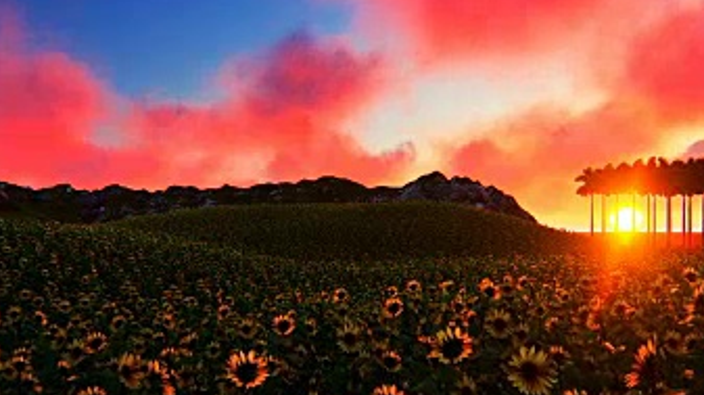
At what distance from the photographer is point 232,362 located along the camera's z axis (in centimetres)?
427

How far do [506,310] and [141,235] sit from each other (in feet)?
102

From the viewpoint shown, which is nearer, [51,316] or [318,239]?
[51,316]

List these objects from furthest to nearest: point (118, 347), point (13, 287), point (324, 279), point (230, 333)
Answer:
point (324, 279) > point (13, 287) > point (230, 333) > point (118, 347)

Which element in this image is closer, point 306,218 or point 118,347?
point 118,347

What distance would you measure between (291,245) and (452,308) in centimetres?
4648

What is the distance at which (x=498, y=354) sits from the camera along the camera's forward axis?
4.45m

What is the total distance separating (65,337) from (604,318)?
17.5 feet

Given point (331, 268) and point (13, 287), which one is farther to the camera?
point (331, 268)

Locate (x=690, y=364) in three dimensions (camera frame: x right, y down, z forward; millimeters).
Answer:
(1855, 921, 3664)

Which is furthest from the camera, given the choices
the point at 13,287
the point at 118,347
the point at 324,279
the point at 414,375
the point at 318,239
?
the point at 318,239

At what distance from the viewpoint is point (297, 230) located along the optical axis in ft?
188

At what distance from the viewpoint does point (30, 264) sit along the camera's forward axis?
70.5 ft

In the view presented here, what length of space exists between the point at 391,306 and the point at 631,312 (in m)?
2.40

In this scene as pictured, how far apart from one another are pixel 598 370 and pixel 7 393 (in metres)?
4.55

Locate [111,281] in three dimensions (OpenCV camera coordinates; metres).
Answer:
(-7.89, 2.77, 22.02)

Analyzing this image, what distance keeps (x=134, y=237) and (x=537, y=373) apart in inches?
1223

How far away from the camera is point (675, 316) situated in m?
5.83

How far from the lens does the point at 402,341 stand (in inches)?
244

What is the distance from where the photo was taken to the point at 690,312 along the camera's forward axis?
18.5 feet

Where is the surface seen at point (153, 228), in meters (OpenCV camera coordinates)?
(-16.48, 2.67, 55.84)

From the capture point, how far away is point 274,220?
2367 inches

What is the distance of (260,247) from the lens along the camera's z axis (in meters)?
52.4
